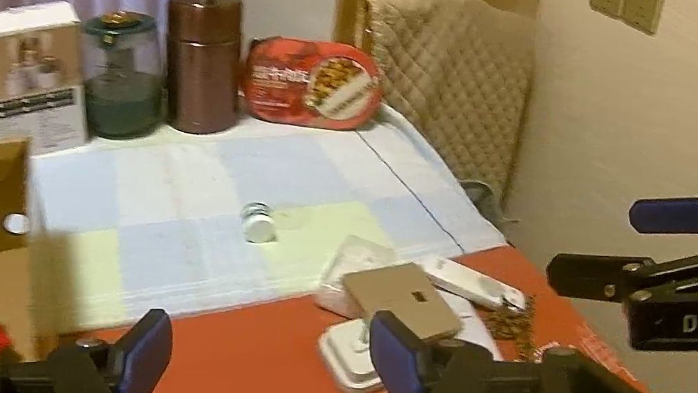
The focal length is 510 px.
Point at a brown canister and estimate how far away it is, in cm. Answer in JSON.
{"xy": [205, 63], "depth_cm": 68.9}
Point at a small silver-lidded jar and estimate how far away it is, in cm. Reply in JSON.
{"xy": [259, 223], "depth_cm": 53.5}
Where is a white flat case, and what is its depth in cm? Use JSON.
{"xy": [347, 363], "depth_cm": 38.6}
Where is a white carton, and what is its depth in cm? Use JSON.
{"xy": [31, 84], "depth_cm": 59.3}
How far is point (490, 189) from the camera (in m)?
1.01
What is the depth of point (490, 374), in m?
0.09
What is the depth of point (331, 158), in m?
0.71
